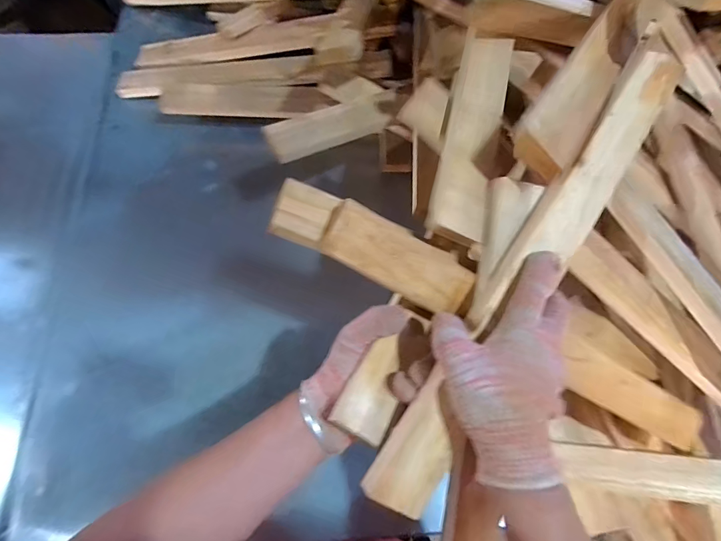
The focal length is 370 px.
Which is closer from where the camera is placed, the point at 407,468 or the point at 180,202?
the point at 407,468

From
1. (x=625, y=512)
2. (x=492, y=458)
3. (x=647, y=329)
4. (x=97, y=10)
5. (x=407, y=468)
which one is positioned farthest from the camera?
(x=97, y=10)

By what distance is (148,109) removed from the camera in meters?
0.672

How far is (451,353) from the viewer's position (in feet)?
0.926

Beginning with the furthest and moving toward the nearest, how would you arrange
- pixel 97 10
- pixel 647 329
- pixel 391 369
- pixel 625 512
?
pixel 97 10
pixel 625 512
pixel 647 329
pixel 391 369

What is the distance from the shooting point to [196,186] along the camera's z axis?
65.9 cm

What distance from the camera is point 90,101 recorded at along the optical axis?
0.692 meters

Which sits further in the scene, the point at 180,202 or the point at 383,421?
the point at 180,202

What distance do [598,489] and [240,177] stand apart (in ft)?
2.310

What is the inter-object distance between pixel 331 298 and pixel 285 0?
53.8 cm

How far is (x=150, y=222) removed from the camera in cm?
64.7

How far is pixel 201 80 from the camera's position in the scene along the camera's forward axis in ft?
2.167

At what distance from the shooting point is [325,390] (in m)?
0.341

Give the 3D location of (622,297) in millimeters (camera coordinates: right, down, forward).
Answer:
(298, 31, 422)

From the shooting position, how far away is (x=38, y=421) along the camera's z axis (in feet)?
1.742

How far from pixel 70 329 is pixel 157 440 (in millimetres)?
223

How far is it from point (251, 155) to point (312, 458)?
51.2 cm

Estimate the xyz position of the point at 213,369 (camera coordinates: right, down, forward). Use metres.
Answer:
(-0.217, 0.146, 0.548)

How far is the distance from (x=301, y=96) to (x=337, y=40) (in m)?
0.183

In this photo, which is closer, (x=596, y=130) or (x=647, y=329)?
(x=596, y=130)

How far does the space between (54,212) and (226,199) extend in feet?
0.962

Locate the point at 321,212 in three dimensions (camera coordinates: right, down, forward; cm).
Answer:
(-3.5, -5.1, 32.9)

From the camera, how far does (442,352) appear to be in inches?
11.33
